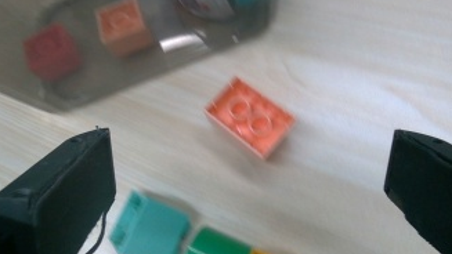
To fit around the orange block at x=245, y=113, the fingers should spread 3.0 centimeters.
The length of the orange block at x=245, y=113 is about 4.8 centimeters.
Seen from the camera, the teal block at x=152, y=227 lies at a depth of 16.2 centimeters.
